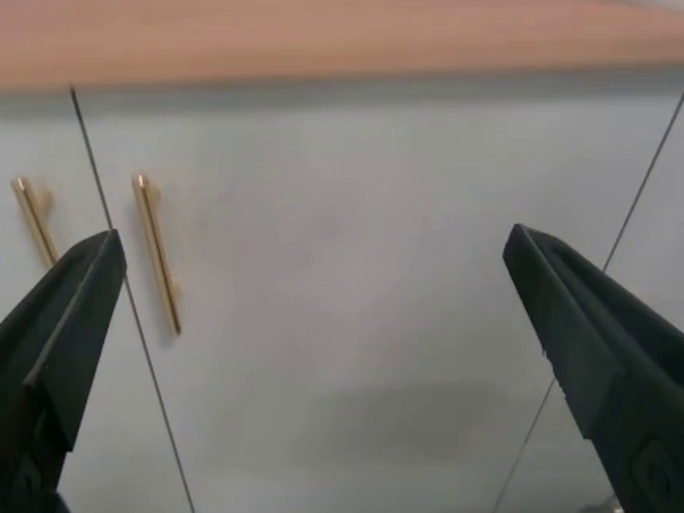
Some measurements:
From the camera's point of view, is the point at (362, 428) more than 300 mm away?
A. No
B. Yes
B.
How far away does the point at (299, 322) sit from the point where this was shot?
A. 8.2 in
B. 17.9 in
B.
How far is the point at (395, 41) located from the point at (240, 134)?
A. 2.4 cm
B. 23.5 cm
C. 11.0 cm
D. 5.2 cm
C.
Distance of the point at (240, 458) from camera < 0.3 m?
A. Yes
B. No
B.
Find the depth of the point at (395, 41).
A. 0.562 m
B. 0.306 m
B.
